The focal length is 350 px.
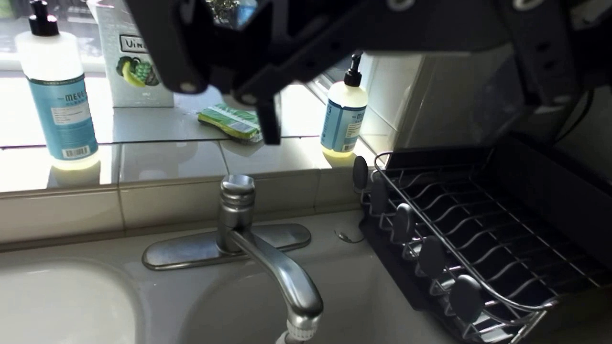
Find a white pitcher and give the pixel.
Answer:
(139, 81)

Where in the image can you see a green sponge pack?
(229,121)

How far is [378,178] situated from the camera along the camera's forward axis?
0.48m

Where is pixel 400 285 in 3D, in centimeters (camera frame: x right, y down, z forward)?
(11.5, 13.9, 43.4)

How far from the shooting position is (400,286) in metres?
0.43

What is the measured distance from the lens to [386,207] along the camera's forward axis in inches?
18.49

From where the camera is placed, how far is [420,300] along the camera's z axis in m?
0.41

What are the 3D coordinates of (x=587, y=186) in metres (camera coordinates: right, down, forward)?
(0.396, 0.018, 0.498)

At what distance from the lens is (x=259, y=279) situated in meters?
0.42

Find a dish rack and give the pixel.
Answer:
(454,229)

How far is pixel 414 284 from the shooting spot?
41.6 cm

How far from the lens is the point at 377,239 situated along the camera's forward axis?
0.48 metres

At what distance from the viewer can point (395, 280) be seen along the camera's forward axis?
0.44 metres
